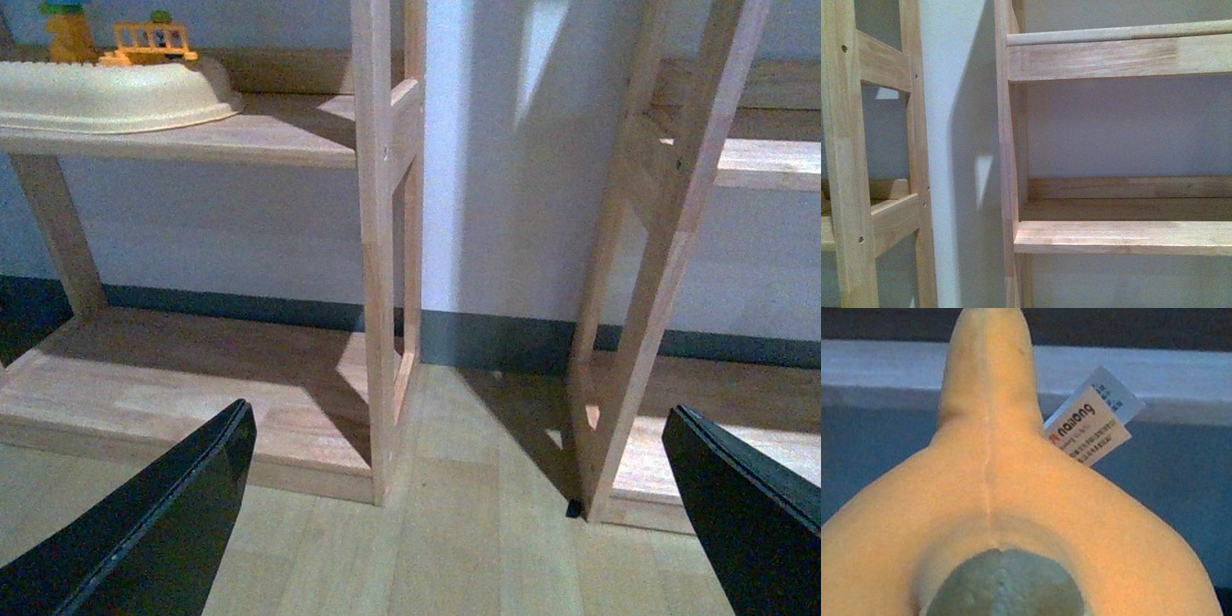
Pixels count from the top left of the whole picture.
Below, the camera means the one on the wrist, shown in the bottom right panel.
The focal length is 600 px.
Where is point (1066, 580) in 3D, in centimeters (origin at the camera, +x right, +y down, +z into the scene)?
(0.5, 1.6, 7.9)

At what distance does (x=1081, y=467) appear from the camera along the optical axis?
0.162 m

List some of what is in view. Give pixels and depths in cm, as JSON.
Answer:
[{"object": "orange plush toy", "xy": [989, 613], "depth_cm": 7.1}]

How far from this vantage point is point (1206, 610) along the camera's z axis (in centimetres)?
14.7

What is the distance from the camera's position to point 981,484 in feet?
0.463

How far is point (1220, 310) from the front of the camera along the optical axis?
61.5 centimetres

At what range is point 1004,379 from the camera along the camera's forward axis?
0.174 metres

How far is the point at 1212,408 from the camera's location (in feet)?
1.324

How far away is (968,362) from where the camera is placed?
177mm

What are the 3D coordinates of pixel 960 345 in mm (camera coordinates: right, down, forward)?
(-20, -35, 183)

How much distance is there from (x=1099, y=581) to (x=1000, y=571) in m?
0.061

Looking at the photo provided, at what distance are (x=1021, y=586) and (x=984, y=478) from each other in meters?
0.070

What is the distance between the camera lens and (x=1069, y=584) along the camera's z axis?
7.8 cm
